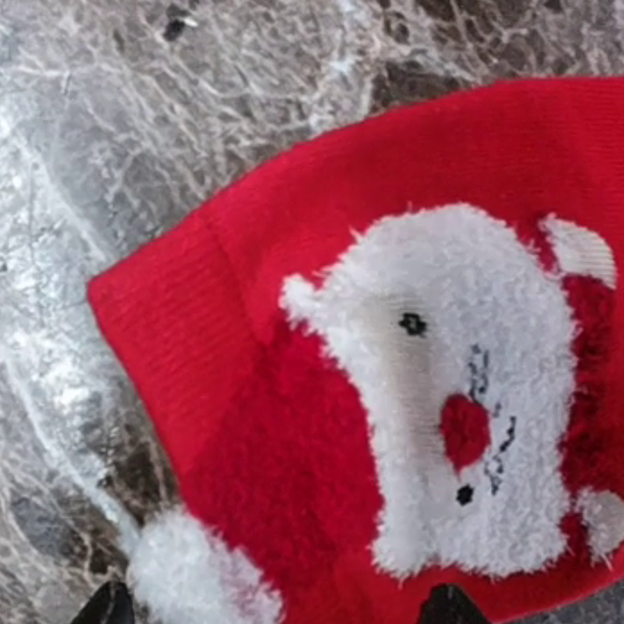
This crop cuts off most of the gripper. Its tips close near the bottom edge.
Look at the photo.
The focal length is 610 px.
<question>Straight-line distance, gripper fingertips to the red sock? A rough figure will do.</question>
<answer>Estimated at 49 mm.</answer>
